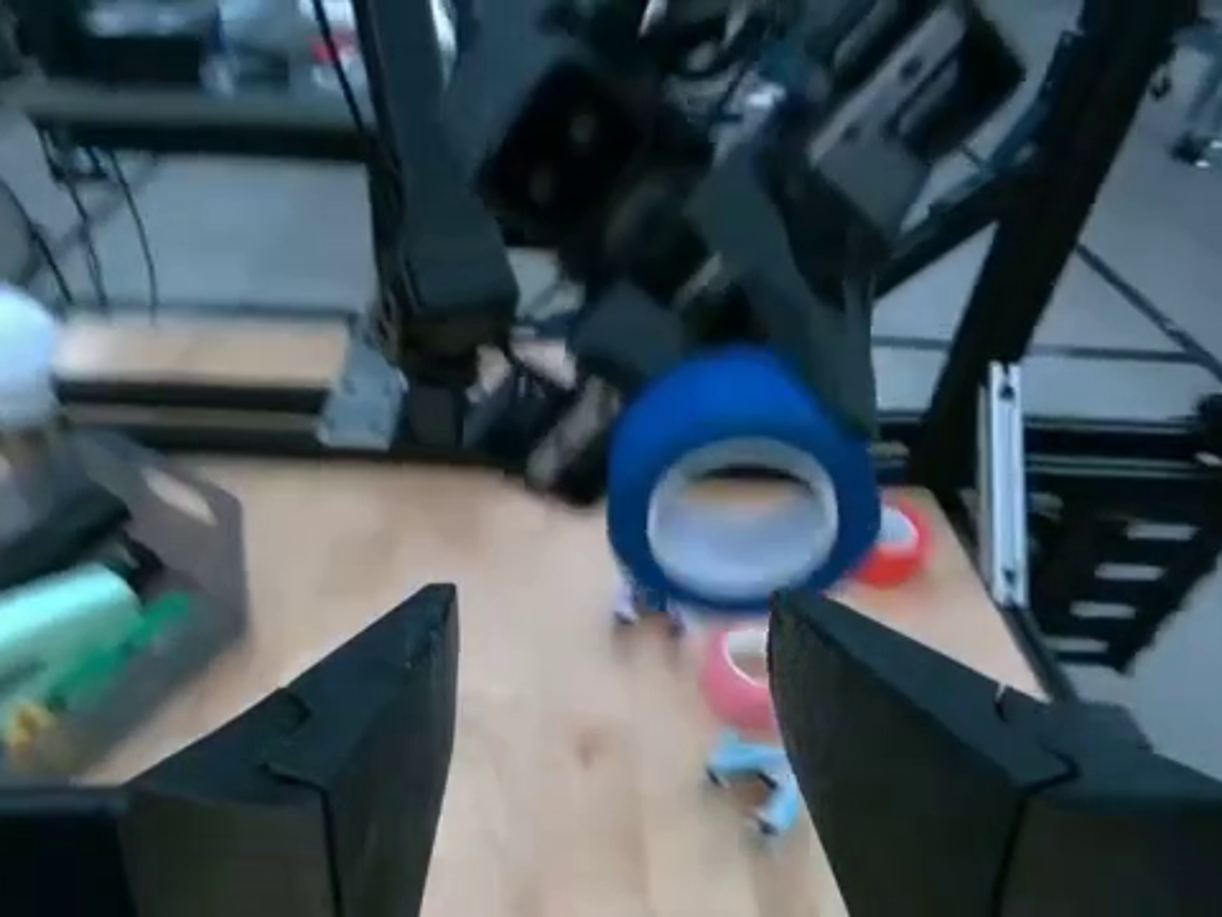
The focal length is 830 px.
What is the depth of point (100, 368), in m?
0.661
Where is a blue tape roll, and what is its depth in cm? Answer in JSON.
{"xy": [724, 416], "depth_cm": 16.9}
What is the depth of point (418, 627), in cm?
9.1
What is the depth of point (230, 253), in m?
2.683
